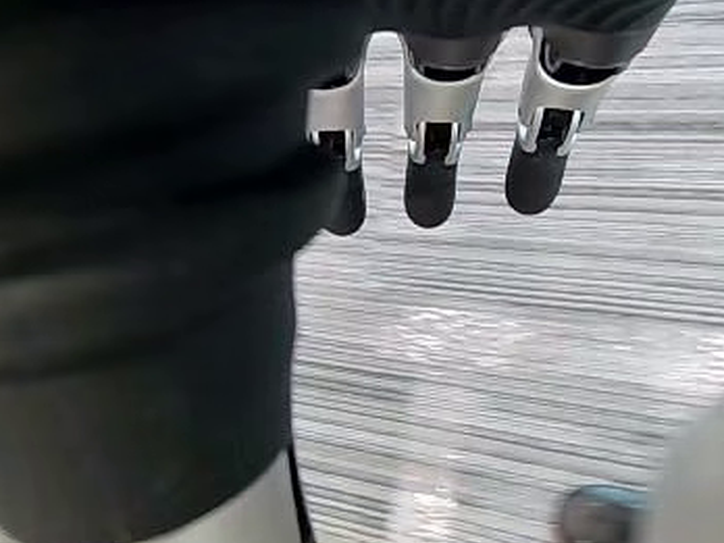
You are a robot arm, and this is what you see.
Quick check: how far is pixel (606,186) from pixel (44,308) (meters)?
~0.571 meters
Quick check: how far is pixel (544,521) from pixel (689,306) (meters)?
~0.214 meters
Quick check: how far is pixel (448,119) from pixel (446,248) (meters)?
~0.446 meters
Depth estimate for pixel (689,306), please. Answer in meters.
~0.513 meters
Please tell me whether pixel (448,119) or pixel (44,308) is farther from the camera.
pixel (448,119)
